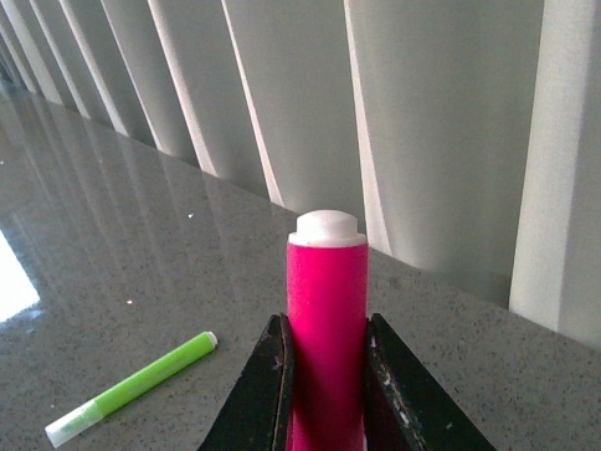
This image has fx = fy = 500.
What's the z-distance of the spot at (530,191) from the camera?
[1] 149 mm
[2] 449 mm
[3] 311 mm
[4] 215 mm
3
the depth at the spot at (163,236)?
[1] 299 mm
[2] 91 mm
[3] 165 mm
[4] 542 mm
4
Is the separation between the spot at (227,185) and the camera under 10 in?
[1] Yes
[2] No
2
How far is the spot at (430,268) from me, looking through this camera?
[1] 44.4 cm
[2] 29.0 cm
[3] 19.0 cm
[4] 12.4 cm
1
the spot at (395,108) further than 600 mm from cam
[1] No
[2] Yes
1
